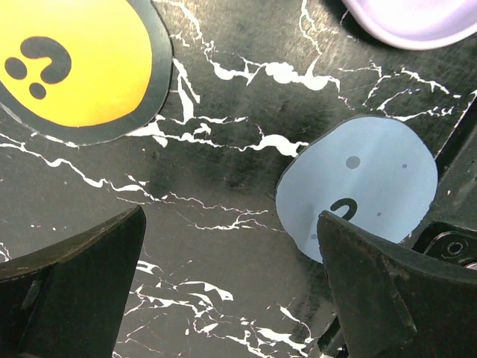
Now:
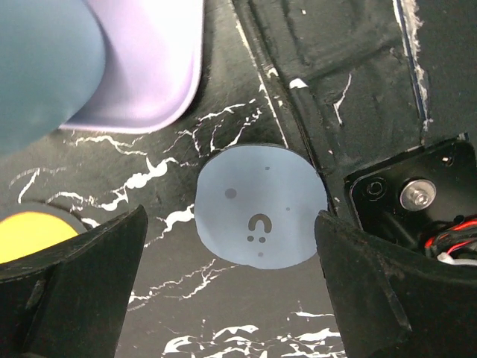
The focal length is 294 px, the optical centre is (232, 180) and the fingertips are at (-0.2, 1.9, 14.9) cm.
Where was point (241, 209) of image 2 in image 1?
[345, 184]
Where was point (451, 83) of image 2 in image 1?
out of view
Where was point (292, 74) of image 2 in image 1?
out of view
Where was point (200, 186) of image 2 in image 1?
[335, 133]
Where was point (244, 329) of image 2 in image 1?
[220, 293]
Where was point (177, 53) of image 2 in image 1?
out of view
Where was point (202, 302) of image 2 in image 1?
[208, 242]
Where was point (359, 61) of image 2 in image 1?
out of view
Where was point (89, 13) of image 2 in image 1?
out of view
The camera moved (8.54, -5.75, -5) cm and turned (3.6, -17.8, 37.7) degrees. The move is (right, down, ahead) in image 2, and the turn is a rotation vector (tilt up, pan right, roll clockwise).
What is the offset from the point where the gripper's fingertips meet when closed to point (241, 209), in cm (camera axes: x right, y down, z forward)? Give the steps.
Same point in image 1: (345, 184)
Lens distortion: small
Without the rotation = (345, 184) rotated by (-3.6, 17.8, -37.7) degrees = (439, 88)
Disparity in x = 439 - 241 = 198 px
Pixels from centre = 439 - 232 = 207 px
Depth = (focal length * move right - pixels from centre * move ahead) / disparity = (294 * 8.54 - 207 * (-5)) / 198 = (2510.76 - (-1035)) / 198 = 3545.76 / 198 = 17.9 cm
Right of the camera = (x - centre x) * depth / focal length = (241 - 232) * 17.9 / 294 = 0.5 cm
Down from the camera = (y - centre y) * depth / focal length = (209 - 180) * 17.9 / 294 = 1.8 cm
Offset = (right, down, depth) - fingertips = (0.5, 1.8, 17.9) - (-0.2, 1.9, 14.9) = (0.7, -0.1, 3.0) cm
Would the fingertips close on that exact spot? no
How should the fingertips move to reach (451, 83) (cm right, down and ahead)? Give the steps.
Same point in image 1: out of view, so can't triangulate
Estimated depth ~ 14.7 cm
Right of the camera ~ 11.1 cm
Down from the camera ~ -4.9 cm
Offset = (right, down, depth) - fingertips = (11.1, -4.9, 14.7) - (-0.2, 1.9, 14.9) = (11.3, -6.8, -0.2) cm
Would the fingertips close on that exact spot? no
